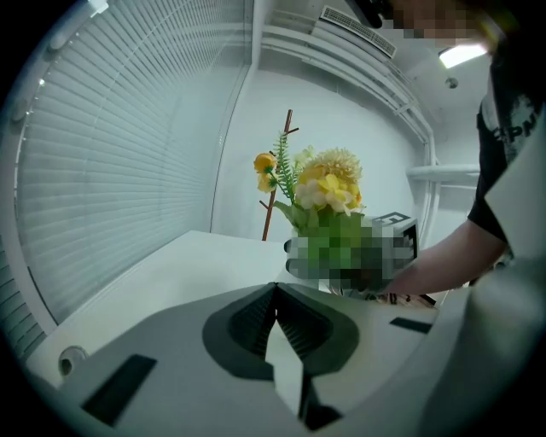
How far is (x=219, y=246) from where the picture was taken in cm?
55.0

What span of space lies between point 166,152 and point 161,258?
37.1cm

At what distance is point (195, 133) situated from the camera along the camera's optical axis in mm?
511

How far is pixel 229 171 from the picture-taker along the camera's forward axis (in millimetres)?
1152

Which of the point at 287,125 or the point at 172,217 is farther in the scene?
the point at 287,125

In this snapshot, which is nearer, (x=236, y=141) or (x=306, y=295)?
(x=306, y=295)

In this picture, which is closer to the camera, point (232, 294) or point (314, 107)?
point (232, 294)

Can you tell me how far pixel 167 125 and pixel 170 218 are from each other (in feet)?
1.18

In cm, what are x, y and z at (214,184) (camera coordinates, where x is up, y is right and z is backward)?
(27.7, -48.6, -99.3)

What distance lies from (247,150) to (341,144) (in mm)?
1054

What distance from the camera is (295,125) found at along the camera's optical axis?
3.823 feet

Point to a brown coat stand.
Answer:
(277, 171)

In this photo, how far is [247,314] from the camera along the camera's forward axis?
0.07 metres

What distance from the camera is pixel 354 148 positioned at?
1.28 meters

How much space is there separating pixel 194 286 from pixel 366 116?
2342 millimetres

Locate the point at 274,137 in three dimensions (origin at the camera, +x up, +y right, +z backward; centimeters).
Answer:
(80.2, 0.9, -116.2)

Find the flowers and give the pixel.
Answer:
(324, 184)

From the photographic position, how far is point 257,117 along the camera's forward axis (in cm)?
110.0

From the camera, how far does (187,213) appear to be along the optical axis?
2.017 feet
